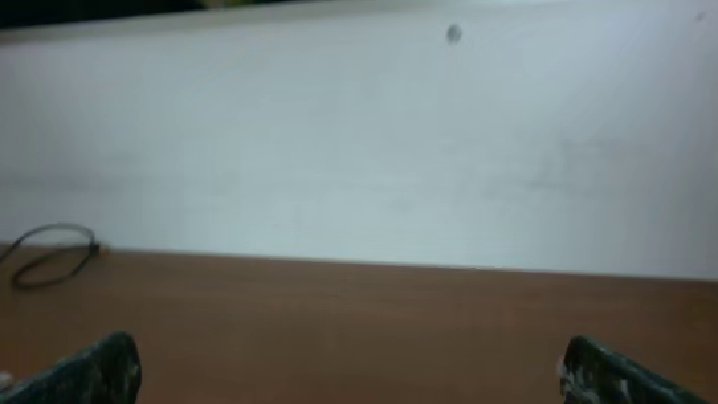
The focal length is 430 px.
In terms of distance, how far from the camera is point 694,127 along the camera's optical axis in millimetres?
535

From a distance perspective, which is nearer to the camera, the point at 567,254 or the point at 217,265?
the point at 567,254

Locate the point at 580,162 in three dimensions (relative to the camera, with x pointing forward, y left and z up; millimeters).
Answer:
(575, -294, 53)

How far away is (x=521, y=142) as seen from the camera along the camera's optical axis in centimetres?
58.3

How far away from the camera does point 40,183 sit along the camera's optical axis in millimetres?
775

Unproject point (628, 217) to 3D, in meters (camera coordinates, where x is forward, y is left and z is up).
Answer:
(0.585, -0.365, -0.022)

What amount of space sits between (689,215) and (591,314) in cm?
19.5

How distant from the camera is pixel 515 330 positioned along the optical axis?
504mm

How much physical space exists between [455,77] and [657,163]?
0.924ft

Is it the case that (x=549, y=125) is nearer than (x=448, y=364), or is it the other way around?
(x=448, y=364)

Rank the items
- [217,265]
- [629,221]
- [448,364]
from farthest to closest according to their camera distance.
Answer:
1. [217,265]
2. [629,221]
3. [448,364]

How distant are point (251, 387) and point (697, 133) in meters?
0.605

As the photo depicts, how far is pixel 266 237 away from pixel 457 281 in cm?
31.3

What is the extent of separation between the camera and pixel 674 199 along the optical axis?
22.27 inches

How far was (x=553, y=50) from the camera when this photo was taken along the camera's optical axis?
0.541 m

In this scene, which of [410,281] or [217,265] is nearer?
[410,281]

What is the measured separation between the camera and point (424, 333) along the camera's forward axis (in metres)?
0.510

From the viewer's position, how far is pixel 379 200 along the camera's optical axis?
0.651 metres

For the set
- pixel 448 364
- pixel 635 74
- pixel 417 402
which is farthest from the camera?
pixel 635 74

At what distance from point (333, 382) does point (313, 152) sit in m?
0.336

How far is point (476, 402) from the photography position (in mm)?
404

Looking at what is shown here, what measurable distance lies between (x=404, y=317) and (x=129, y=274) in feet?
1.514

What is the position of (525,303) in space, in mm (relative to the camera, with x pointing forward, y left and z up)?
(558, -215, -132)
